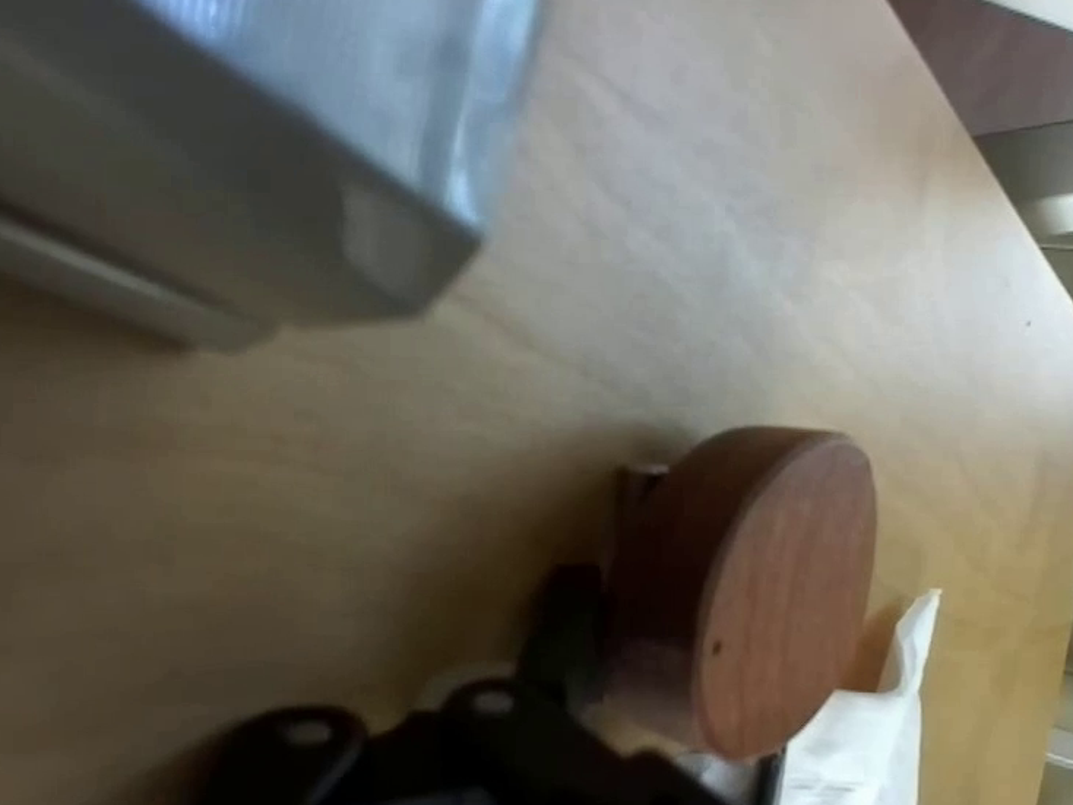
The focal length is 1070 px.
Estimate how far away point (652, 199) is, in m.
0.17
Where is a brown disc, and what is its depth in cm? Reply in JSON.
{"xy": [785, 601], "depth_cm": 16.4}
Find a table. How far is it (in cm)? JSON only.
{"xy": [75, 548], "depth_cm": 9.8}
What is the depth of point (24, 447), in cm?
9.3
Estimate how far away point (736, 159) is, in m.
0.19
